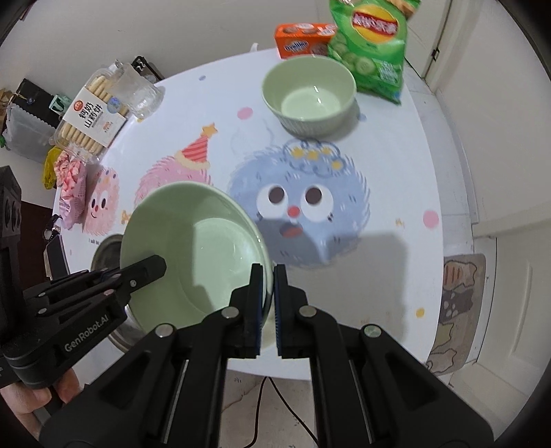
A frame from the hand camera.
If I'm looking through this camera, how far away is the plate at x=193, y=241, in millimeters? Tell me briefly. 169 millimeters from the camera.
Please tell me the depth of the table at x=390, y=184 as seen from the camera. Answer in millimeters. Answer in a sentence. The depth is 228 millimeters.
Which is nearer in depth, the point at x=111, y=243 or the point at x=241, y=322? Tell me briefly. Going with the point at x=241, y=322.
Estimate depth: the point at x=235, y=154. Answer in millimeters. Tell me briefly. Looks like 287 millimeters.
